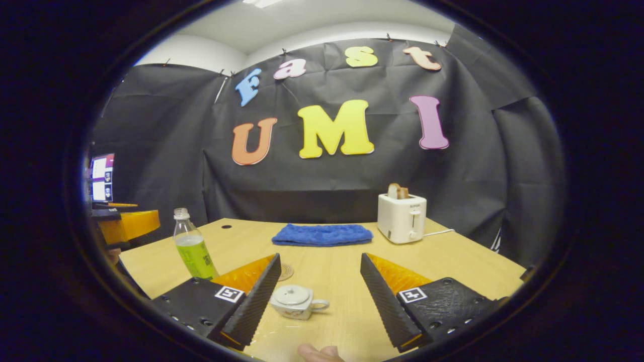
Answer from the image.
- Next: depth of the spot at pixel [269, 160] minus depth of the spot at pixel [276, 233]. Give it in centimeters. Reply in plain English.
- 16.4 centimetres behind.
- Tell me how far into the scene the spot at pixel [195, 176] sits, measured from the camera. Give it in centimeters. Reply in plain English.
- I'd estimate 78.2 centimetres.
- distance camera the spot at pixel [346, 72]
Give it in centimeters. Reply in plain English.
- 71.4 centimetres from the camera.
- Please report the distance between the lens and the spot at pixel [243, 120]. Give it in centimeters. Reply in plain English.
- Approximately 86.4 centimetres.
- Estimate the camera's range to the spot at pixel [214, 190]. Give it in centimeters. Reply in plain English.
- It's roughly 85.9 centimetres from the lens.
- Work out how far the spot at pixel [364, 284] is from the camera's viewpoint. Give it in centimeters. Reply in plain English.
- 27.8 centimetres, roughly.
